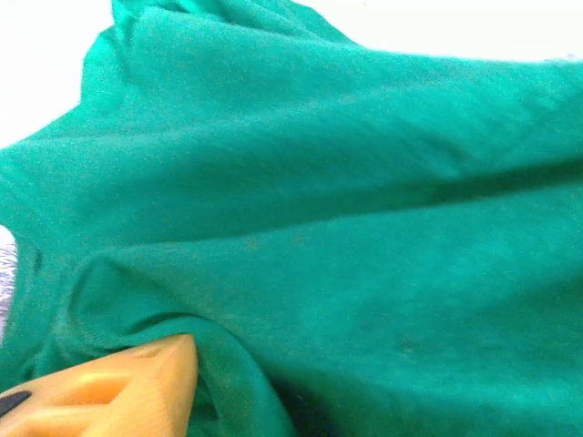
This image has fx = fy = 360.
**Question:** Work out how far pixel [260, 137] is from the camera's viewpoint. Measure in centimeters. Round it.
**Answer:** 13 cm

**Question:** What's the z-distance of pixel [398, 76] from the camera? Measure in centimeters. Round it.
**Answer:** 14 cm

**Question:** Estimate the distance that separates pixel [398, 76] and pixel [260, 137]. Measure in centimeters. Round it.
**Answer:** 6 cm

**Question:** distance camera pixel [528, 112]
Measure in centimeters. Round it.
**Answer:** 13 cm

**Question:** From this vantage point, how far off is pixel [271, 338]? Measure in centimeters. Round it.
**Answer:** 9 cm

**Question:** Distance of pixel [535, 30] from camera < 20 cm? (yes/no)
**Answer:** no

